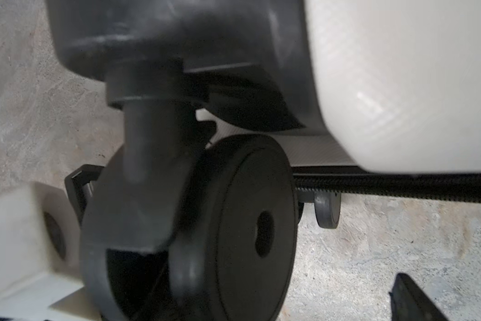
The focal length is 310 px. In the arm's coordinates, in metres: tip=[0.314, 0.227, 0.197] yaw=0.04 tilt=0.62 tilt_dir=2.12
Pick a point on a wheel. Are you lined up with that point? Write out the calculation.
Wheel: at (240, 247)
Going straight down, the gripper lands at: (283, 285)
Gap right in the image ≈ -0.007 m
Gap up in the image ≈ 0.015 m
Image right, in the arm's axes = (cos(yaw), sin(yaw)) = (cos(0.04), sin(0.04)) = (0.999, 0.040)
Image up, in the arm's axes = (-sin(yaw), cos(yaw)) = (-0.040, 0.999)
Move = gap right × image right + gap up × image up = -0.007 × (0.999, 0.040) + 0.015 × (-0.040, 0.999) = (-0.008, 0.015) m
New position = tip + move = (0.314, 0.227) + (-0.008, 0.015) = (0.306, 0.242) m
Distance to move = √((-0.008)² + 0.015²) = 0.017 m
Lined up (within 0.02 m)? 0.017 < 0.02, so yes
